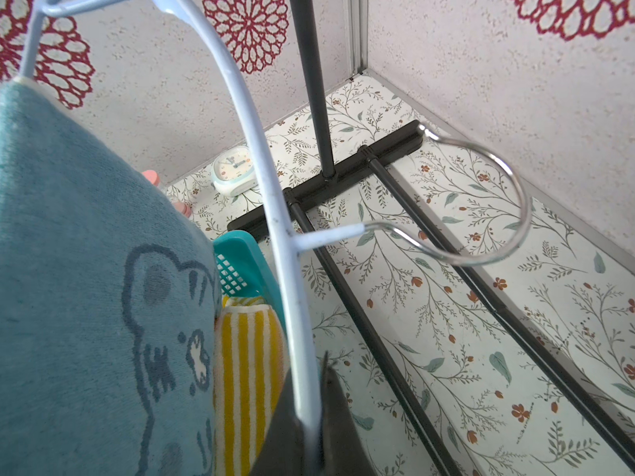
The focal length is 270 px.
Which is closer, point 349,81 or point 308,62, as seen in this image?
point 308,62

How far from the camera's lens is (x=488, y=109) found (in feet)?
1.500

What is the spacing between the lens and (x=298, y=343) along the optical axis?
82mm

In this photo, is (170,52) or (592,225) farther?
(170,52)

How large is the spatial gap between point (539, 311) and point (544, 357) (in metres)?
0.068

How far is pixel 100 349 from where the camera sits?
0.365ft

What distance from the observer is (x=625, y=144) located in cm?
32.8

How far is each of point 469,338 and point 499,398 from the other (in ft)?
0.212

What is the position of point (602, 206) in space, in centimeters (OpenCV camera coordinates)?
(40.7, -4.2, 38.4)

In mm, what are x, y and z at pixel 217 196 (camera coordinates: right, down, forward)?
(-204, -80, 539)

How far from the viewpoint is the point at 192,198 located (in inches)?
21.60

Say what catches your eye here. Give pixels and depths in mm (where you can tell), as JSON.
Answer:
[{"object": "light-blue hanger", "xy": [260, 165]}, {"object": "striped towel", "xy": [244, 371], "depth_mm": 271}]

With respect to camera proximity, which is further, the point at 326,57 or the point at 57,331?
the point at 326,57

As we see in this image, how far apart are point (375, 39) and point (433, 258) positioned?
494mm

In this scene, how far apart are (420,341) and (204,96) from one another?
59.3 centimetres

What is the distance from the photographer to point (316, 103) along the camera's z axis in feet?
1.133

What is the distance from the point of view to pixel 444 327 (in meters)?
0.362

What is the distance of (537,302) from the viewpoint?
1.170 ft
